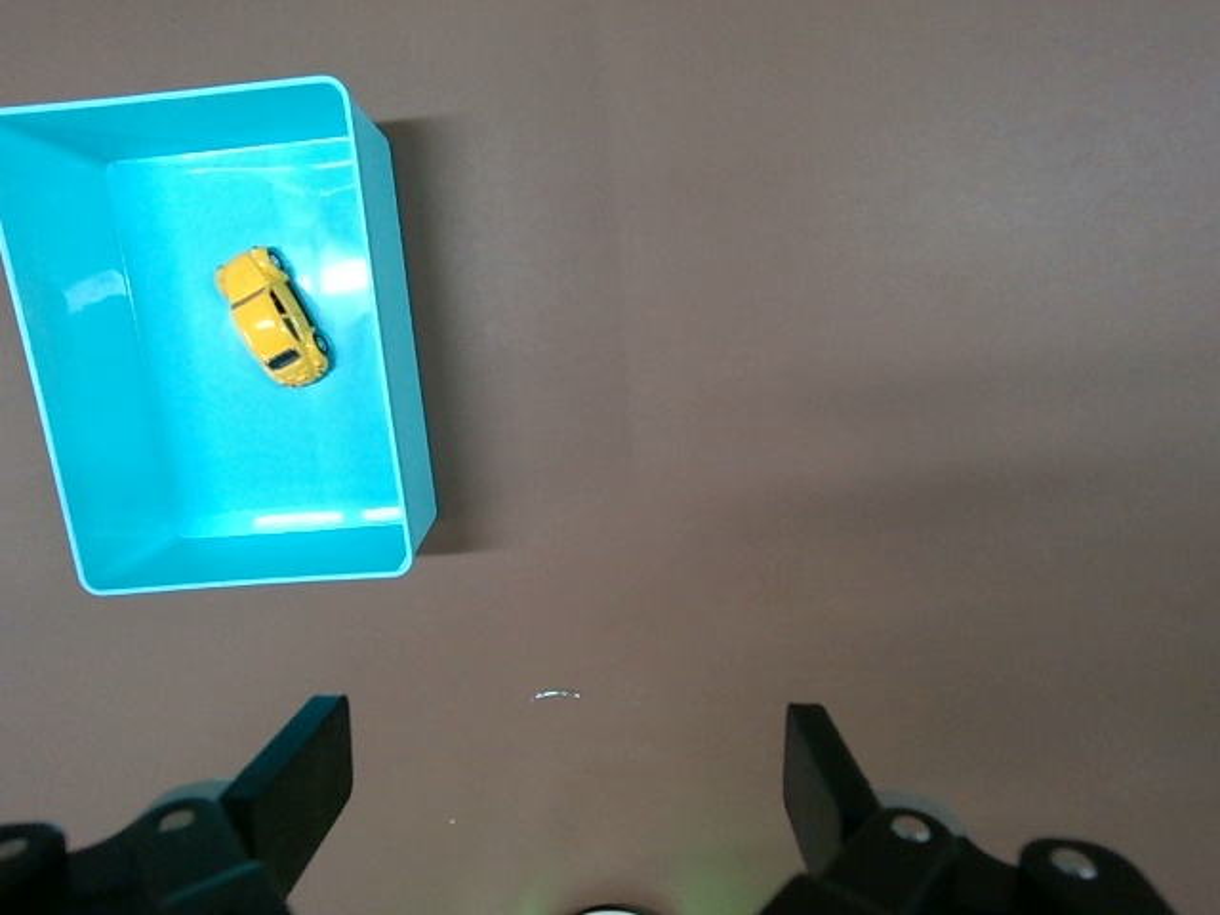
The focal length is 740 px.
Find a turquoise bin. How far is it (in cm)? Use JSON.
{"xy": [204, 475], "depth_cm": 60.3}
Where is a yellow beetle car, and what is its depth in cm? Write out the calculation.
Position in the image: (273, 323)
Edge pixels: (237, 255), (310, 384)
Span in pixels = sqrt((310 - 237)**2 + (384 - 255)**2) = 148 px
Physical span ~ 10.7 cm
Distance = focal length * physical span / span in pixels = 740 * 10.7 / 148 = 53.5 cm
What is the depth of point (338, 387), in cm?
58.7
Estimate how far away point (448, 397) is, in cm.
58.4
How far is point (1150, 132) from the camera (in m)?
0.53
